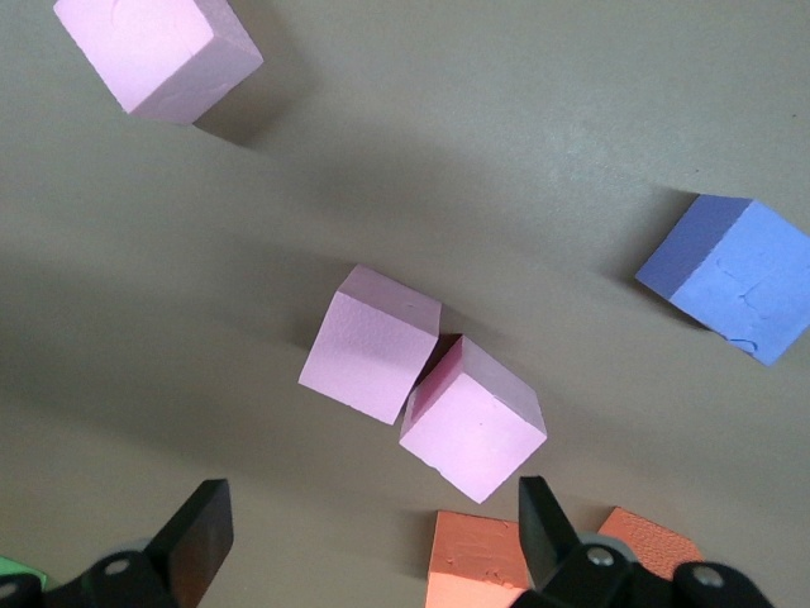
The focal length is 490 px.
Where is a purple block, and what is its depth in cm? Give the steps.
Pixel: (730, 276)
Edges: (704, 326), (780, 217)
Size in the image = √((780 - 704)² + (326 - 217)²) = 133 px
True size ≈ 5.9 cm
Depth = focal length × true size / size in the image = 490 × 5.9 / 133 = 21.7 cm
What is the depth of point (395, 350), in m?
0.261
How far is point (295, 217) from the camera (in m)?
0.312
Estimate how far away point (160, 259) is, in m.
0.333
